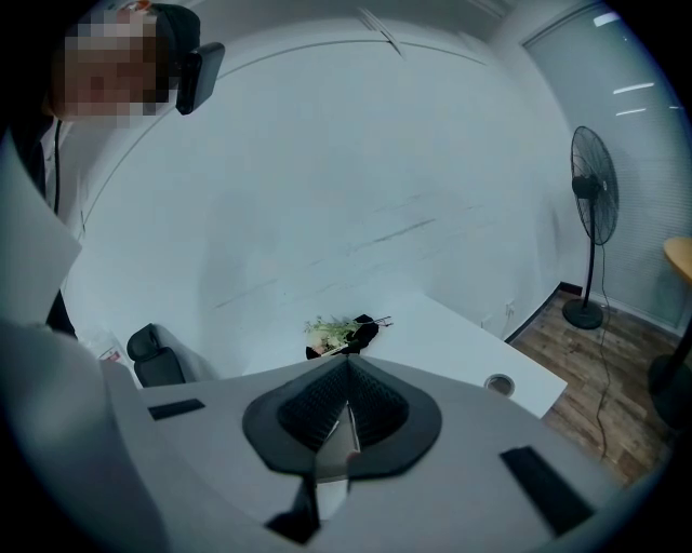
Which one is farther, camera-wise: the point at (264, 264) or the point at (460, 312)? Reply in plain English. It's the point at (460, 312).
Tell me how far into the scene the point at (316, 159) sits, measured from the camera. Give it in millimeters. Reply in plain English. 545 mm or so.
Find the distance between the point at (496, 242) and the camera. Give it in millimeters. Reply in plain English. The depth is 706 mm.
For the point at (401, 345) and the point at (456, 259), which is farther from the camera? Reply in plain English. The more distant is the point at (456, 259).
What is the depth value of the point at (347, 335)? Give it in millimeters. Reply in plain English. Roughly 576 mm from the viewpoint.
